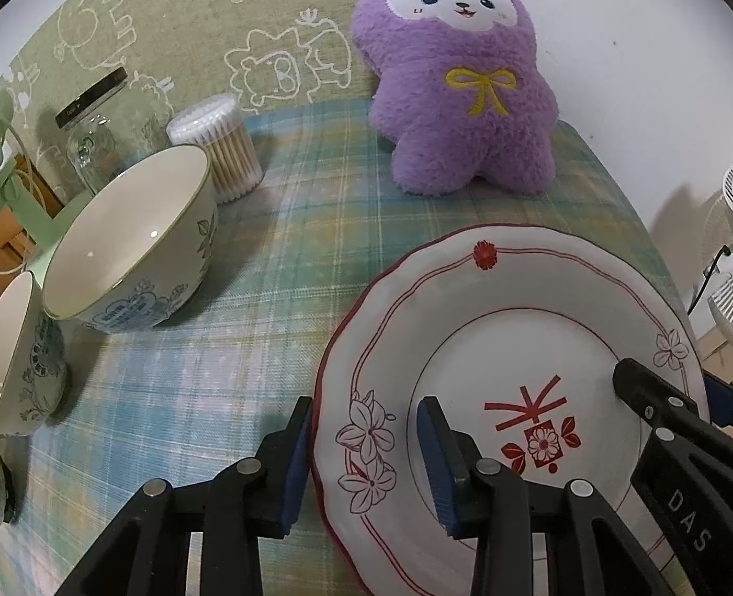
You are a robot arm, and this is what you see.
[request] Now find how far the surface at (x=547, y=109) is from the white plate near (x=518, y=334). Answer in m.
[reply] 0.153 metres
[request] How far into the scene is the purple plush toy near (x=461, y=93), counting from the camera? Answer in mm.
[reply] 154 millimetres
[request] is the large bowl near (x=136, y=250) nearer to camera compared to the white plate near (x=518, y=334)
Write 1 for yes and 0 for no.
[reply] 0
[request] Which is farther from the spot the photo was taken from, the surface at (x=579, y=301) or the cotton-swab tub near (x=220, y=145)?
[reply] The cotton-swab tub near (x=220, y=145)
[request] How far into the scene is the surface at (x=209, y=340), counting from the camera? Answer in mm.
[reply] 162 millimetres
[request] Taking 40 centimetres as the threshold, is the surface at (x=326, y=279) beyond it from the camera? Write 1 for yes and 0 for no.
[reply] 0
